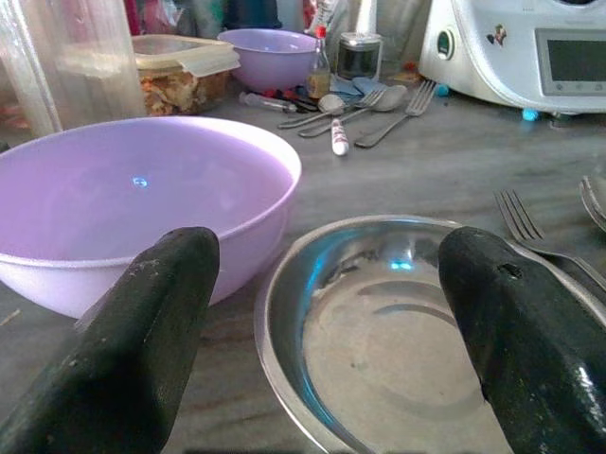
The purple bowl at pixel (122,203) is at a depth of 8.4 inches.
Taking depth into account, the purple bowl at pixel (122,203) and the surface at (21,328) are 3.0 inches apart.
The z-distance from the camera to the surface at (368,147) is 14.5 inches.
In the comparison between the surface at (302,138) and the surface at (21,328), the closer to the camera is the surface at (21,328).
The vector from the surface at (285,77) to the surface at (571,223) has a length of 13.6 inches.
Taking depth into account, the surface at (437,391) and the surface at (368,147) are 10.3 inches apart.
